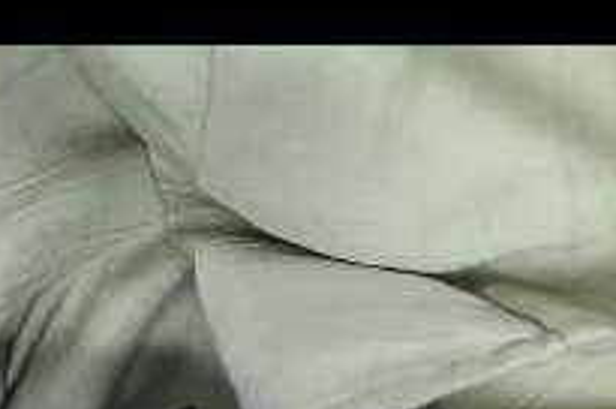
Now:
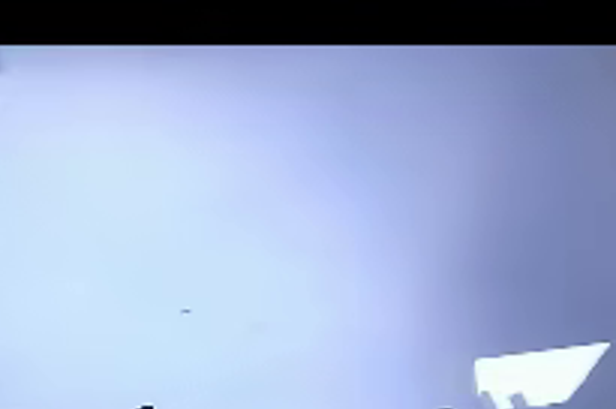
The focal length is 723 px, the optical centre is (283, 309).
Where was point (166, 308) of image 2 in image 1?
out of view
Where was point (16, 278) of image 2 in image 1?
out of view
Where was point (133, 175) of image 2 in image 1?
out of view
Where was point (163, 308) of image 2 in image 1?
out of view
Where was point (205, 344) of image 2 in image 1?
out of view
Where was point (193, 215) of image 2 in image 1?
out of view
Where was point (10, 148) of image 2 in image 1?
out of view
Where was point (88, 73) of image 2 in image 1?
out of view
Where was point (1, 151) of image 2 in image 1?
out of view
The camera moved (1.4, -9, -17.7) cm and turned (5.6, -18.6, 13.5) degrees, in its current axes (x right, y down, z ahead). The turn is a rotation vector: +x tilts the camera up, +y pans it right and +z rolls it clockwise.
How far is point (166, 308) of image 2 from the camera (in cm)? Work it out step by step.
Same point in image 1: out of view, so can't triangulate
Depth by eye: about 37.6 cm
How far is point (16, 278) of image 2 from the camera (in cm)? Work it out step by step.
Same point in image 1: out of view, so can't triangulate
Depth by eye: about 35.8 cm
